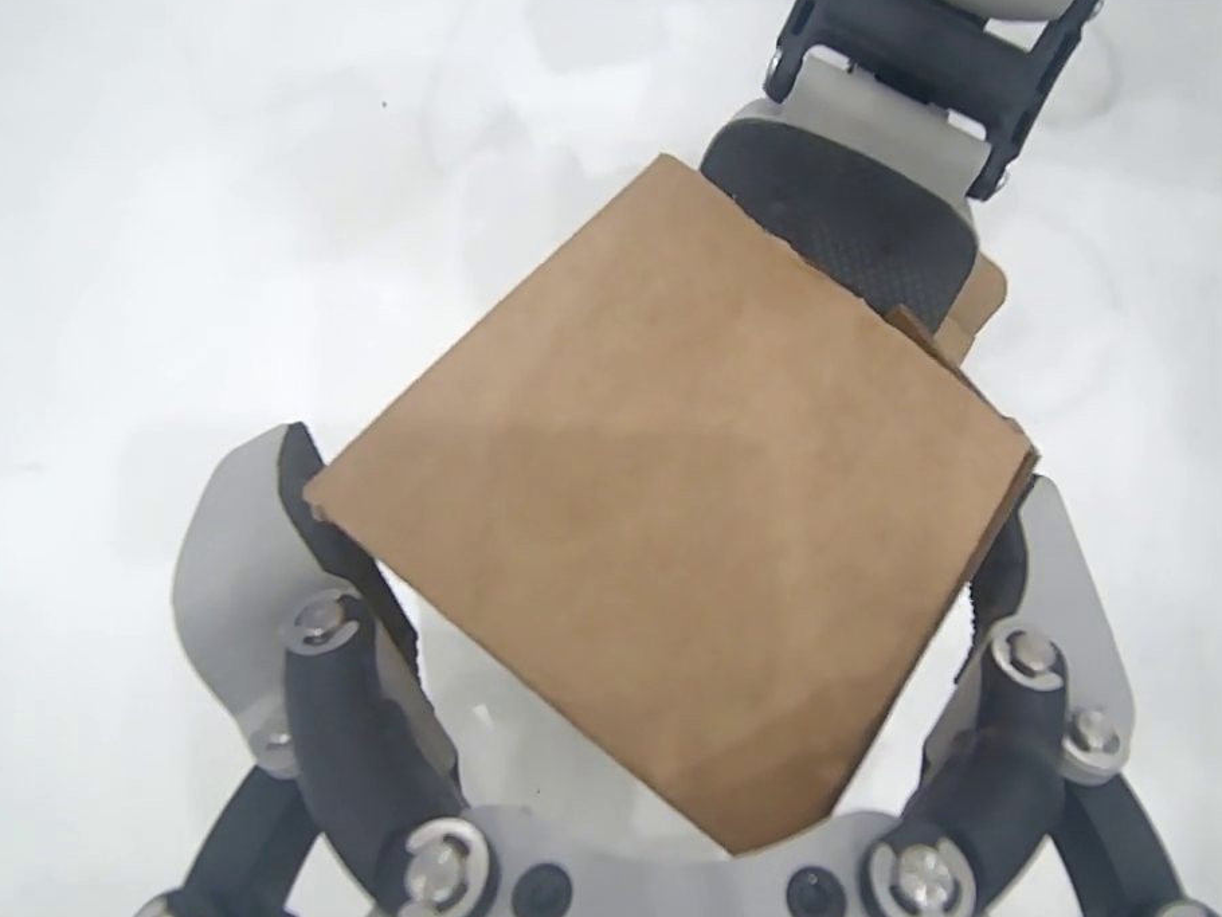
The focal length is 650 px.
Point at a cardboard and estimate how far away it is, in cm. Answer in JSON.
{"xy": [684, 485], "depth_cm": 9.7}
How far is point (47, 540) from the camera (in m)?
0.152
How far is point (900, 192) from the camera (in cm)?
12.2
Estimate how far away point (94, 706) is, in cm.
14.5
